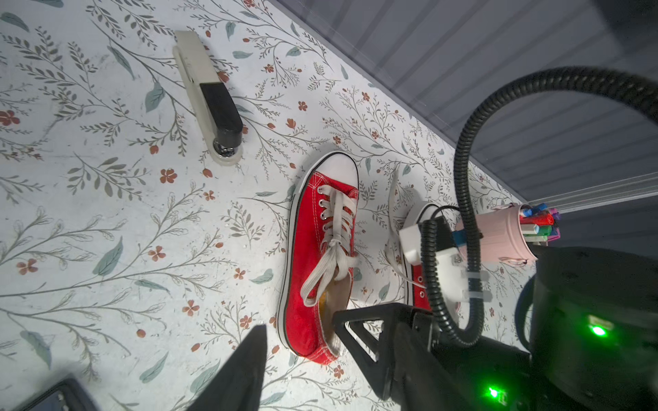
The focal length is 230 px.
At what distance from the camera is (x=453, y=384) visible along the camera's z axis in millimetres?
64

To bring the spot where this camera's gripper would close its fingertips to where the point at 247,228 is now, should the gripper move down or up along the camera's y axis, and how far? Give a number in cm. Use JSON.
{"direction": "up", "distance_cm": 2.4}

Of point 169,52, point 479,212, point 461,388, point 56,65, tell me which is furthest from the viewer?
point 479,212

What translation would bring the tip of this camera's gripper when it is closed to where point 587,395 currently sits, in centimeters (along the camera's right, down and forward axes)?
(12.0, 3.2, 1.1)

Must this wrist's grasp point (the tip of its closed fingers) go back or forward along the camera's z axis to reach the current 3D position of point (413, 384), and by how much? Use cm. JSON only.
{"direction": "back", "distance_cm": 2.0}

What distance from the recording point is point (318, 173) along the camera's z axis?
0.311m

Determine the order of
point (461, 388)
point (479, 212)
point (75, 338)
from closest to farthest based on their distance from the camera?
1. point (461, 388)
2. point (75, 338)
3. point (479, 212)

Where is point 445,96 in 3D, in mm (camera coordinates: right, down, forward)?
(252, -219, 494)

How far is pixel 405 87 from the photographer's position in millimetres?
499

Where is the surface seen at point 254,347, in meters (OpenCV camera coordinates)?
(-0.026, 0.046, 0.080)

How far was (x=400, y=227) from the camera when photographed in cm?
40.9

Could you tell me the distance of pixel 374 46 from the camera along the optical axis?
43.8 cm

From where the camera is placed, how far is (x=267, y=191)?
307 millimetres

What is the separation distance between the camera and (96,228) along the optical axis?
0.217 metres

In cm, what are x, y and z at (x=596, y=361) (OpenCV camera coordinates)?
(12.2, 6.6, 10.4)

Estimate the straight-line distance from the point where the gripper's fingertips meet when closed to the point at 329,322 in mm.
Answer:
166

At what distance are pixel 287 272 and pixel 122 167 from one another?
20.2cm

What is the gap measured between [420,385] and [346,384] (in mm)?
280

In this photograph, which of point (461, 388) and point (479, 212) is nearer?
point (461, 388)

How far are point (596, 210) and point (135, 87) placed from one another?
0.990 meters

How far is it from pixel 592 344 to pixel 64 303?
359mm

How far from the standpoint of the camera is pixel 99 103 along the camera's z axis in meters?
0.242

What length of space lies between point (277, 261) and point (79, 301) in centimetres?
17.8

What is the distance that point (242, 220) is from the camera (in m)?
0.283

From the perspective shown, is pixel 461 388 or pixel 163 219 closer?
pixel 461 388

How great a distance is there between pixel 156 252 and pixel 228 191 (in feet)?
0.309
